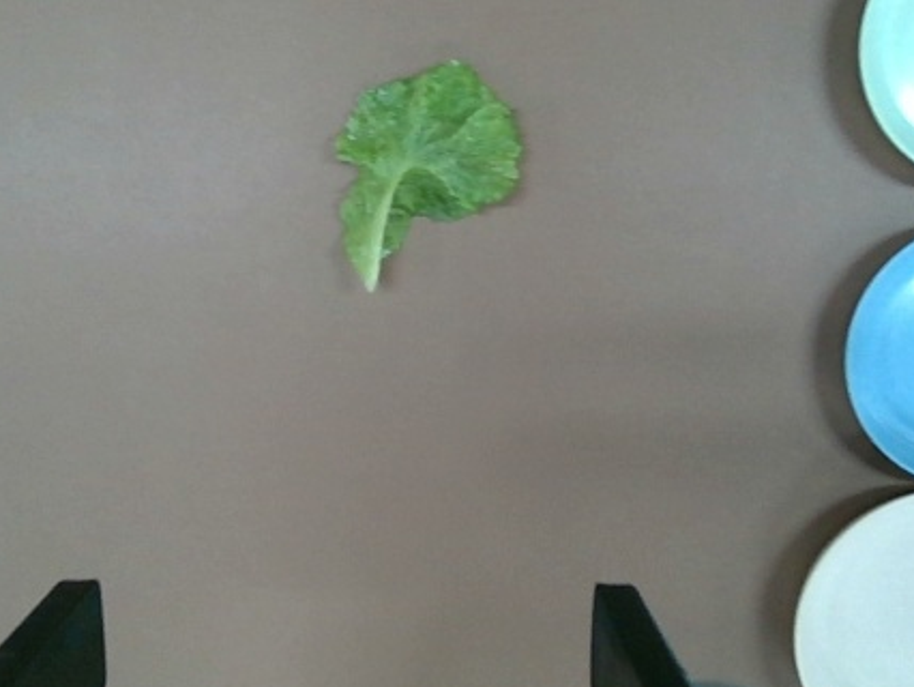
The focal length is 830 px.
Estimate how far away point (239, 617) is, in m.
0.647
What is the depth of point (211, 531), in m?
0.641
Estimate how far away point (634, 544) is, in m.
0.637
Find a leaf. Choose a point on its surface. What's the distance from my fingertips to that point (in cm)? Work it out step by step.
Where the fingertips would meet: pixel (347, 630), depth ≈ 16.4 cm
Leaf: pixel (432, 144), depth ≈ 59.5 cm
Forward = object depth - fingertip depth = 59.5 - 16.4 = 43.1 cm
Right of the fingertips ≈ 3.4 cm
Down from the fingertips ≈ -18.5 cm
Total distance = √(forward² + right² + down²) = √(43.1² + 3.4² + (-18.5)²) = 47.0 cm
